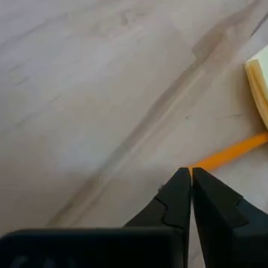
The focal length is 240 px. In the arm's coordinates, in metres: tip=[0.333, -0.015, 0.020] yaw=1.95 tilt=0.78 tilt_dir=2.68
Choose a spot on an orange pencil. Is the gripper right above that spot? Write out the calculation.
Orange pencil: at (231, 152)
Going straight down, the gripper lands at: (177, 177)
Error right in the picture ≈ 0.035 m
Error up in the picture ≈ 0.013 m
Picture right, in the arm's axes = (cos(yaw), sin(yaw)) = (cos(1.95), sin(1.95)) = (-0.370, 0.929)
Picture up, in the arm's axes = (-sin(yaw), cos(yaw)) = (-0.929, -0.370)
Move = error right × picture right + error up × picture up = 0.035 × (-0.370, 0.929) + 0.013 × (-0.929, -0.370) = (-0.025, 0.028) m
New position = tip + move = (0.333, -0.015) + (-0.025, 0.028) = (0.308, 0.013) m
Length of the move = √((-0.025)² + 0.028²) = 0.038 m
Lined up (within 0.02 m)? 0.038 ≥ 0.02, so no
